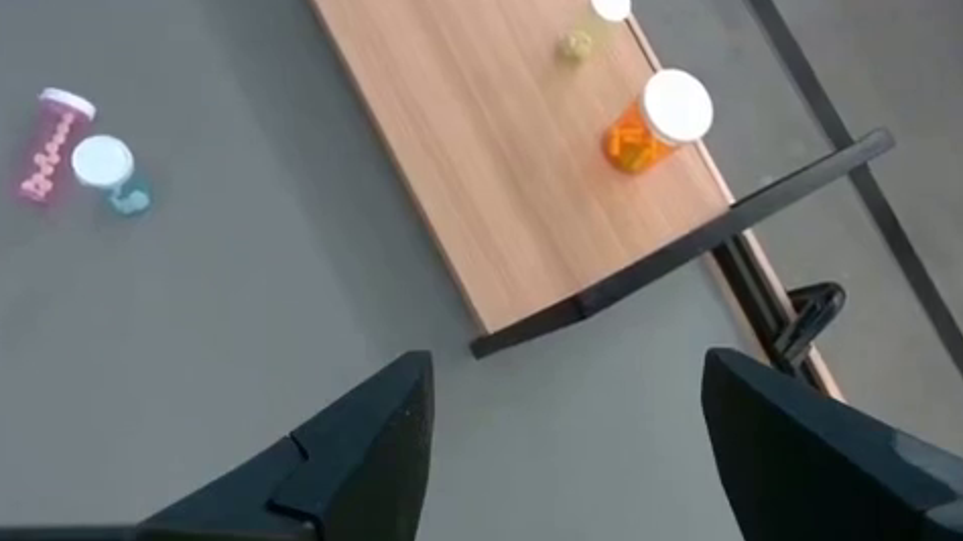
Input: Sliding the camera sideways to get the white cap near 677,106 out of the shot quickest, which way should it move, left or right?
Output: left
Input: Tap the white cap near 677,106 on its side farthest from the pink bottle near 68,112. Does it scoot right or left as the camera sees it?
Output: left
